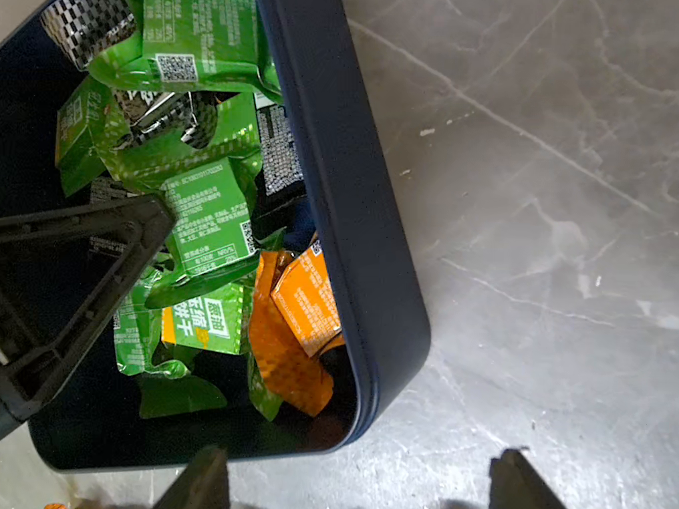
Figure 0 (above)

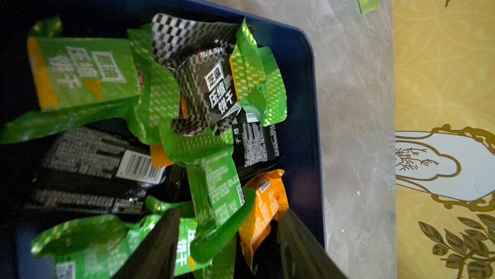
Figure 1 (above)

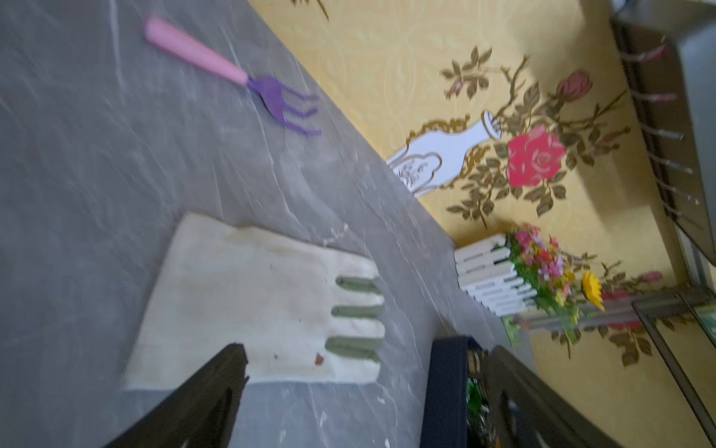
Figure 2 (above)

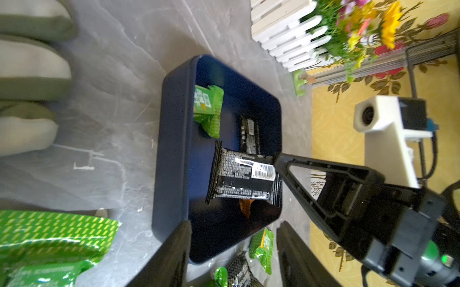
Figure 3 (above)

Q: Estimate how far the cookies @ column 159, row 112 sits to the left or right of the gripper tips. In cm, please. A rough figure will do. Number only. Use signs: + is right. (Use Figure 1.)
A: -4
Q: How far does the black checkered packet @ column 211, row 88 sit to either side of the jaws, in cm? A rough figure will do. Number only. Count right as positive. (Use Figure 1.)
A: -1
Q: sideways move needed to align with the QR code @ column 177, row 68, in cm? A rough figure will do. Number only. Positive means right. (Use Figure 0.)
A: -7
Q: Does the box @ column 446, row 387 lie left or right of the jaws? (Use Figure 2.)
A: right
